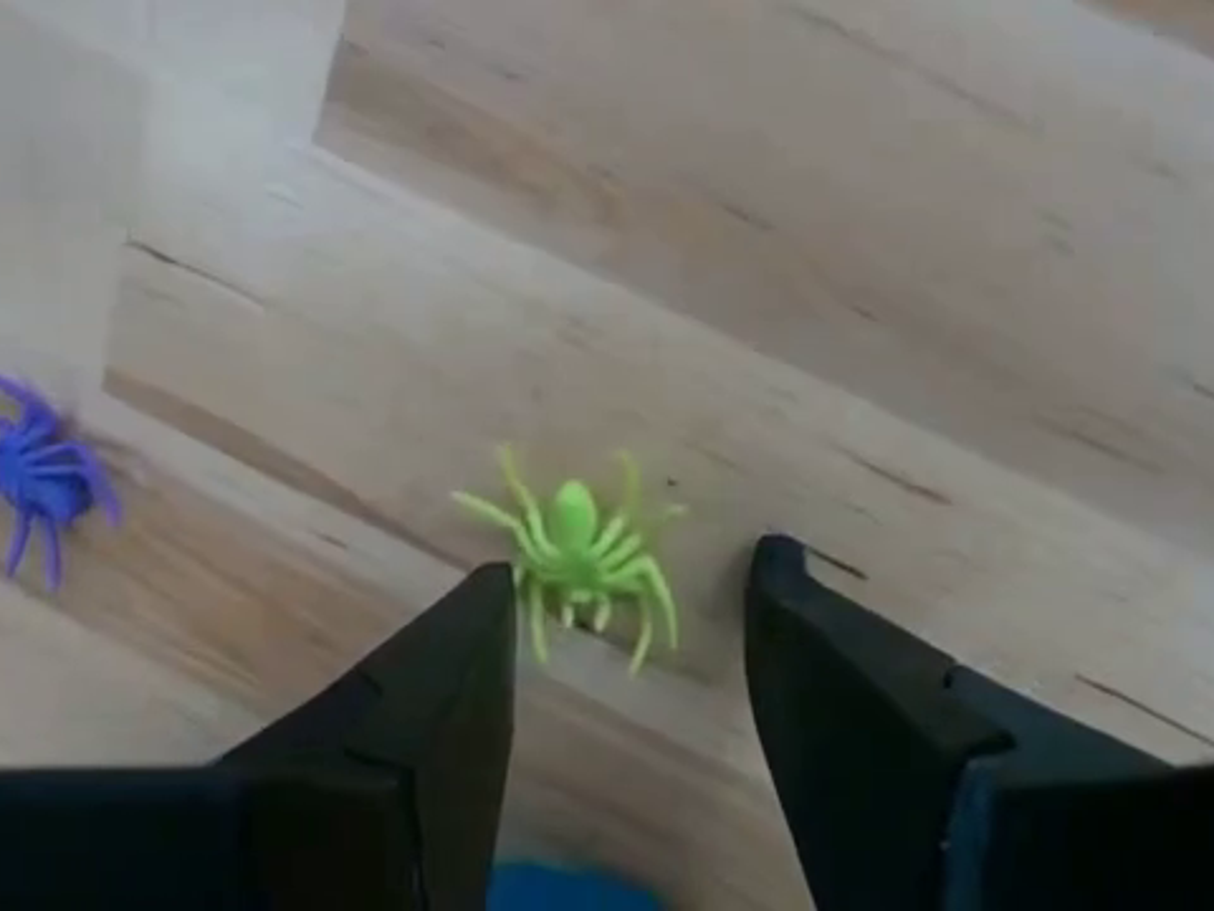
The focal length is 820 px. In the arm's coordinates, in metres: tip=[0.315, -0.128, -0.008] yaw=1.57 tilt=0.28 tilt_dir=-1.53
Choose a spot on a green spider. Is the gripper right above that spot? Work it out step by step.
Green spider: pixel (577, 550)
Spot straight below the gripper: (641, 593)
Error right in the image ≈ -0.008 m
Error up in the image ≈ 0.007 m
Image right, in the arm's axes = (cos(yaw), sin(yaw)) = (cos(1.57), sin(1.57)) = (0.001, 1.000)
Image up, in the arm's axes = (-sin(yaw), cos(yaw)) = (-1.000, 0.001)
Move = error right × image right + error up × image up = -0.008 × (0.001, 1.000) + 0.007 × (-1.000, 0.001) = (-0.007, -0.008) m
Goal = tip + move = (0.315, -0.128) + (-0.007, -0.008) = (0.308, -0.136) m
Distance to move = √((-0.007)² + (-0.008)²) = 0.011 m
Lined up (within 0.02 m)? 0.011 < 0.02, so yes
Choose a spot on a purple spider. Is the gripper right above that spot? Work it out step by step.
Purple spider: pixel (18, 466)
Spot straight below the gripper: (641, 593)
Error right in the image ≈ -0.094 m
Error up in the image ≈ 0.010 m
Image right, in the arm's axes = (cos(yaw), sin(yaw)) = (cos(1.57), sin(1.57)) = (0.001, 1.000)
Image up, in the arm's axes = (-sin(yaw), cos(yaw)) = (-1.000, 0.001)
Move = error right × image right + error up × image up = -0.094 × (0.001, 1.000) + 0.010 × (-1.000, 0.001) = (-0.010, -0.094) m
Goal = tip + move = (0.315, -0.128) + (-0.010, -0.094) = (0.305, -0.222) m
Distance to move = √((-0.010)² + (-0.094)²) = 0.095 m
Lined up (within 0.02 m)? 0.095 ≥ 0.02, so no
